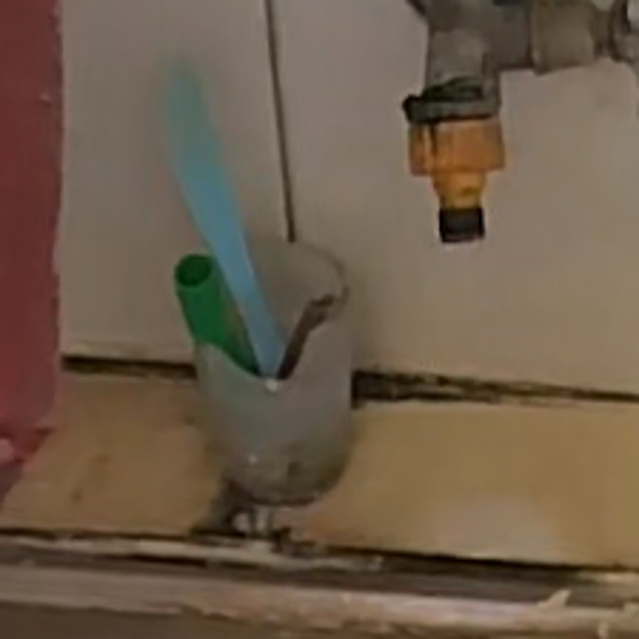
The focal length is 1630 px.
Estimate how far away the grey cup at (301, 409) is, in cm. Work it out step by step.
Opposite edges: (272, 239), (277, 507)
Actual size ≈ 11.1 cm
Size in the image = √((277 − 272)² + (507 − 239)²) = 268 px
Depth = focal length × actual size / size in the image = 1630 × 11.1 / 268 = 67.5 cm
